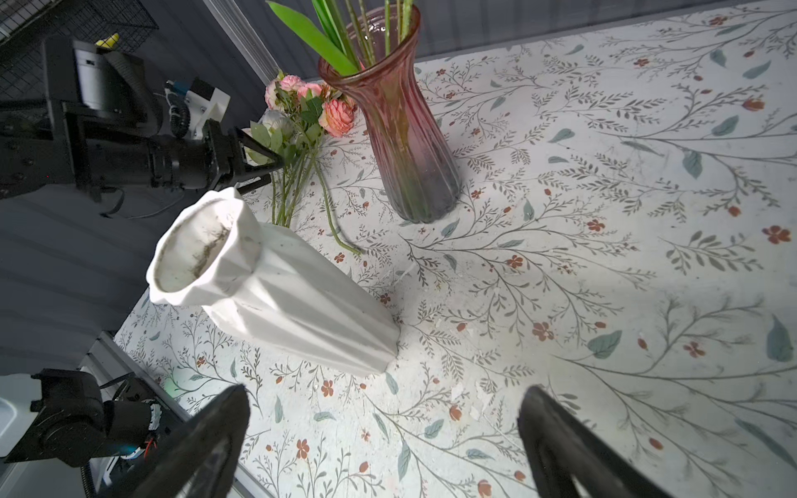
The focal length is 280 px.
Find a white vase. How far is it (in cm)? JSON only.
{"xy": [239, 267], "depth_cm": 15.4}
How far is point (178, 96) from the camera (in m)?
0.349
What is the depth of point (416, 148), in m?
0.301
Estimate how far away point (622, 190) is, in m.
0.310
